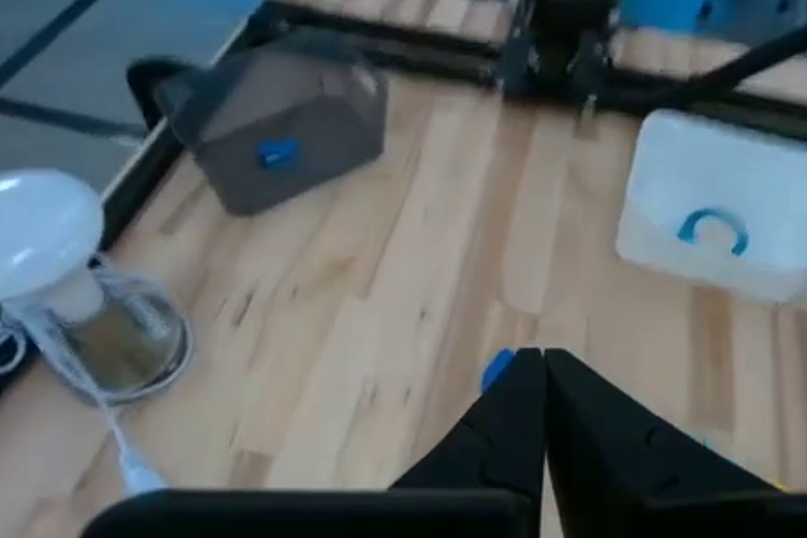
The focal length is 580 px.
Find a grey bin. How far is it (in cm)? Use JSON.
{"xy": [275, 115], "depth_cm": 64.9}
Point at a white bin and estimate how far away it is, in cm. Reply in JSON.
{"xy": [736, 205], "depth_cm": 59.6}
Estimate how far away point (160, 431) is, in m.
0.444
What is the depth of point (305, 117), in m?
0.651
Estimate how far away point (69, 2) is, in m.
2.107
